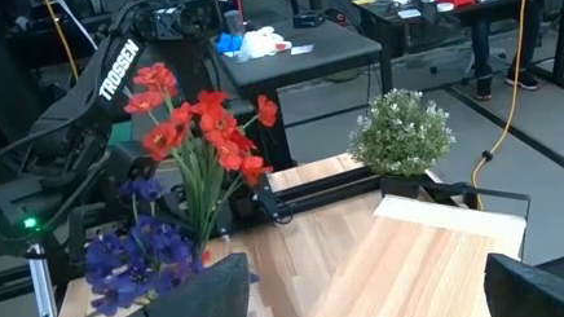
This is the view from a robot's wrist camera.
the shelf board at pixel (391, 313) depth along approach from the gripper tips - 27.6cm.
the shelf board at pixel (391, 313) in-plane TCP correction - 5.0cm to the right, 21.7cm down.
